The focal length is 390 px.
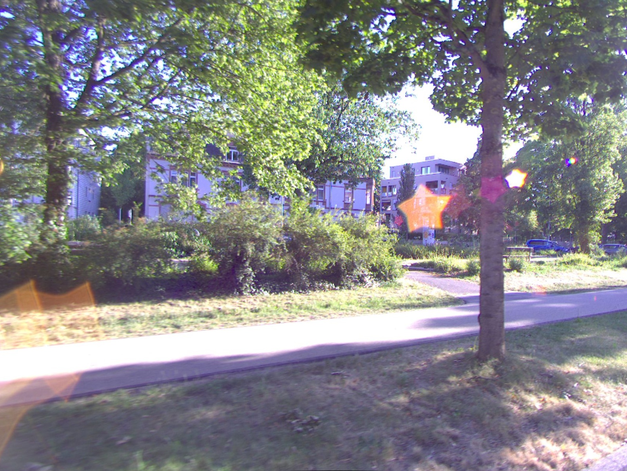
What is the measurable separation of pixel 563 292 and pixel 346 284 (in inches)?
214

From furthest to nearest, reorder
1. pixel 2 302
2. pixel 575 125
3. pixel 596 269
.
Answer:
pixel 596 269 → pixel 2 302 → pixel 575 125

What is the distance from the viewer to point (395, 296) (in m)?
8.05

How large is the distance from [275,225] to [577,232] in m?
31.0

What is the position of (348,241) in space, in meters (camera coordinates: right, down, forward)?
(0.92, 0.16, 10.07)

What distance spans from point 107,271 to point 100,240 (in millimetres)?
813

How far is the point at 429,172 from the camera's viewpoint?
73.1 m

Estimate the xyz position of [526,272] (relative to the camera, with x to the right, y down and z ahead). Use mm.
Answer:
(7127, 1178, 12440)

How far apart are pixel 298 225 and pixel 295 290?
160 cm

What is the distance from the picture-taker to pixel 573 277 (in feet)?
40.9

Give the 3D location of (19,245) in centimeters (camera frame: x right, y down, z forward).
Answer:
(-419, 14, 580)

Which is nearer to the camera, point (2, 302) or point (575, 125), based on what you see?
point (575, 125)

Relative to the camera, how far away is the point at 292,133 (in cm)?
688

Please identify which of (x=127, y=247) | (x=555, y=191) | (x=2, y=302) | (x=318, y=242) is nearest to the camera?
(x=2, y=302)

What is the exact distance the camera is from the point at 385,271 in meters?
10.9

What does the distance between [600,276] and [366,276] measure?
9.45 meters

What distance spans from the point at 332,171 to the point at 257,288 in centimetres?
2941

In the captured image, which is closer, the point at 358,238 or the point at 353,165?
the point at 358,238

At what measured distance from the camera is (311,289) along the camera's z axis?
8264 millimetres

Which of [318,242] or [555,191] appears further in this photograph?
[555,191]

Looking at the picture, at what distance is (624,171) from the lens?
136ft

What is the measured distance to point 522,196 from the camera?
54.9 meters

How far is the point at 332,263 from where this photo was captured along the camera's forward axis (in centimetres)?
1014
